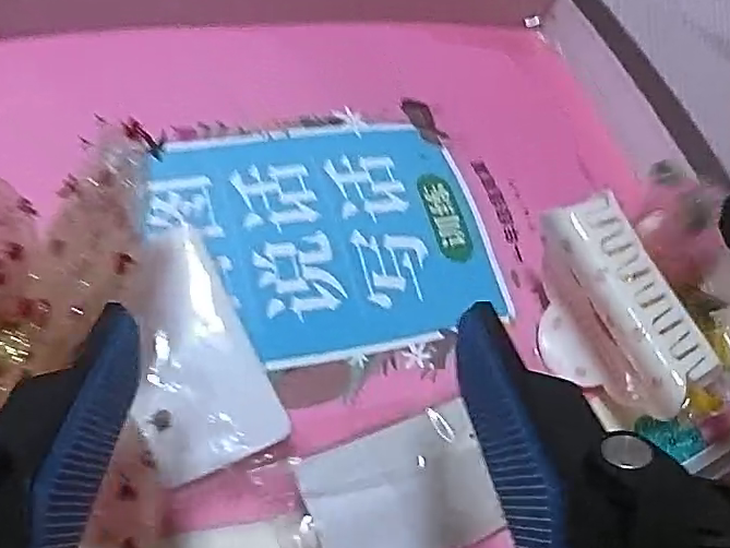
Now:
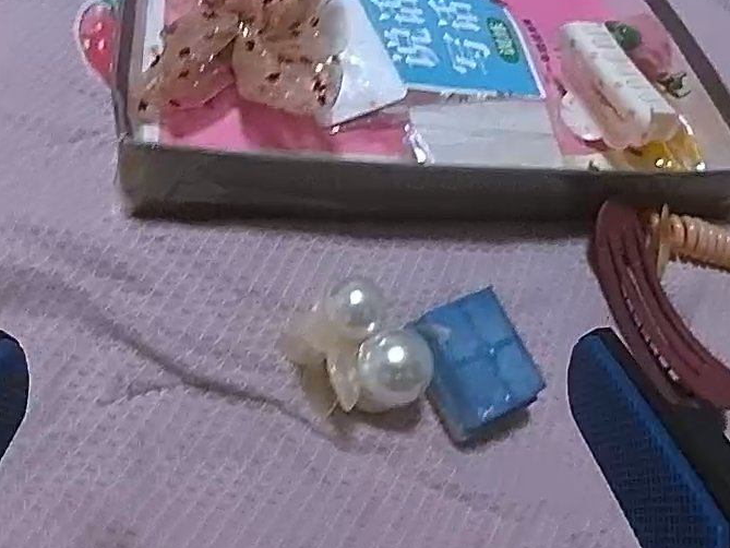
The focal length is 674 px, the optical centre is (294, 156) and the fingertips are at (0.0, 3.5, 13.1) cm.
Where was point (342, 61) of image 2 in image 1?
[176, 372]
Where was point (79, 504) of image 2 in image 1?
out of view
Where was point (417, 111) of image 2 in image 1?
[304, 470]
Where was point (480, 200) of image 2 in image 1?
out of view
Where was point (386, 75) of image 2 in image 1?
[250, 392]
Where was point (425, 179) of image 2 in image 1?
out of view
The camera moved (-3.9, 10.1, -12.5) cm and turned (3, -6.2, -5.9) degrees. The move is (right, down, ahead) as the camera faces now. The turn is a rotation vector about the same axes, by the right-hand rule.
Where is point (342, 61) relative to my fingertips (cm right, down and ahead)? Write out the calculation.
In image 1: (176, 372)
Lens distortion: small
Corrected for the turn = (176, 372) rotated by (-3, 6.2, 5.9) degrees = (225, 398)
Shift in y = 398 - 61 = 337 px
Pixels from centre = 398 - 156 = 242 px
Depth = (focal length * move down - pixels from centre * move ahead) / shift = (674 * 10.1 - 242 * (-12.5)) / 337 = (6807.4 - (-3025)) / 337 = 9832.4 / 337 = 29.2 cm
Right of the camera = (x - centre x) * depth / focal length = (342 - 294) * 29.2 / 674 = 2.1 cm
Down from the camera = (y - centre y) * depth / focal length = (61 - 156) * 29.2 / 674 = -4.1 cm
Offset = (right, down, depth) - fingertips = (2.1, -4.1, 29.2) - (0.0, 3.5, 13.1) = (2.1, -7.6, 16.1) cm
If I closed now, would that point be between the fingertips? no
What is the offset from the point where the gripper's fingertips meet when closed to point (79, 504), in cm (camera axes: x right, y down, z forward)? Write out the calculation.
In image 1: out of view, so can't triangulate
Depth ~ 16.4 cm
Right of the camera ~ -6.0 cm
Down from the camera ~ 9.8 cm
Offset = (right, down, depth) - fingertips = (-6.0, 9.8, 16.4) - (0.0, 3.5, 13.1) = (-6.0, 6.3, 3.3) cm
If I closed now, would that point be between the fingertips? no
